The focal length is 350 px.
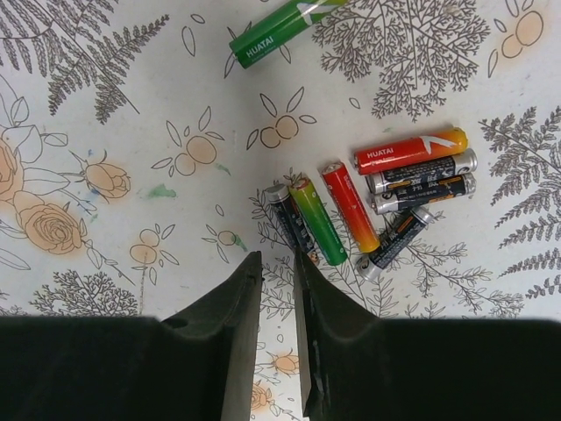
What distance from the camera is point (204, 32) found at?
12.4cm

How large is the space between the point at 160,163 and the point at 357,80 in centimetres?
8.7

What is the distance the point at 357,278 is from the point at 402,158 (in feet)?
0.220

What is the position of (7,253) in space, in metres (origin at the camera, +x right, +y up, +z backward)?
(-0.132, -0.019, -0.164)

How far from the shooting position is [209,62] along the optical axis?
0.128m

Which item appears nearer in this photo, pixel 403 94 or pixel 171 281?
pixel 403 94

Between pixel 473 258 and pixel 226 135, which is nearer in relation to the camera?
pixel 226 135

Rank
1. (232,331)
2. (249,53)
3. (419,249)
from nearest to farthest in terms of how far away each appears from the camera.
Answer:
(232,331) < (249,53) < (419,249)

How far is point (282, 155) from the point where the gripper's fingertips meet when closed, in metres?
0.044

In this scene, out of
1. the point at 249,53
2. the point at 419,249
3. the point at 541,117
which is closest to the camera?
the point at 249,53

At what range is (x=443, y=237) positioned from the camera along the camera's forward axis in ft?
0.537

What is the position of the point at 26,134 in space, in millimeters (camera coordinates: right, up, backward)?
(-104, 33, -139)

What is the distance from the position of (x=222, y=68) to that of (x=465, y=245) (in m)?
0.137

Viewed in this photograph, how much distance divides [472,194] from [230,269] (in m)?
0.118

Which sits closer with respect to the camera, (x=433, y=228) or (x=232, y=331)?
(x=232, y=331)

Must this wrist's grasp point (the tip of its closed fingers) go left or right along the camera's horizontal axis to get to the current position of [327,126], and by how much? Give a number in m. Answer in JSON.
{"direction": "right", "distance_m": 0.020}

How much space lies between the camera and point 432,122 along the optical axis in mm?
139

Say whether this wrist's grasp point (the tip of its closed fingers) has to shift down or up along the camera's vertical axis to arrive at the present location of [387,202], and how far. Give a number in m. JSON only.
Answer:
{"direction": "up", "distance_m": 0.024}

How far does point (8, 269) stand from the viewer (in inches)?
6.63

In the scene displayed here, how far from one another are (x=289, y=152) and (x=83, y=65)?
0.085 metres

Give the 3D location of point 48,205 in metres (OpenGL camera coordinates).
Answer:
(-0.105, 0.004, -0.154)

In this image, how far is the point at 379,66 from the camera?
0.130 m

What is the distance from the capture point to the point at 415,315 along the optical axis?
0.185 m

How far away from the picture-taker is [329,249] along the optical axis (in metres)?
0.154

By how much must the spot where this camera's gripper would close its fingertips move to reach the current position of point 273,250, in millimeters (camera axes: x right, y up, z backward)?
(-2, 2, -16)

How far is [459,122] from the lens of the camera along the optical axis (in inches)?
5.49

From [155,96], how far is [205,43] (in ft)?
0.092
